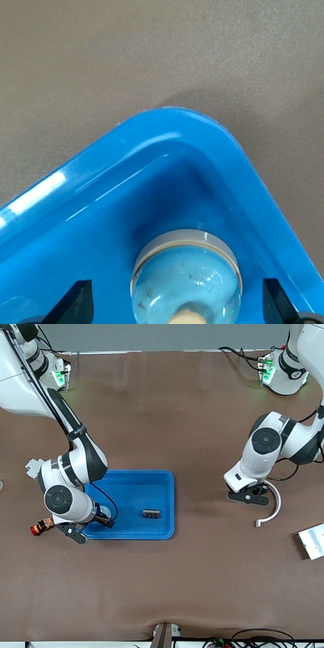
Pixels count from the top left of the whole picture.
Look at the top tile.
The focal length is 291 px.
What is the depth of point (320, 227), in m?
0.170
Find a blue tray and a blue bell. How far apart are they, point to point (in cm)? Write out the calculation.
Blue tray: pixel (202, 137), depth ~ 12.1 cm
Blue bell: pixel (186, 291), depth ~ 13.8 cm
Difference in the image plane ~ 7.2 cm
Depth difference = 13.8 - 12.1 = 1.7 cm
Straight-line distance = sqrt(difference in the image plane**2 + depth difference**2) = sqrt(7.2**2 + 1.7**2) = 7.4 cm
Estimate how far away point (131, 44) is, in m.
0.142
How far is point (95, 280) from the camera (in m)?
0.175
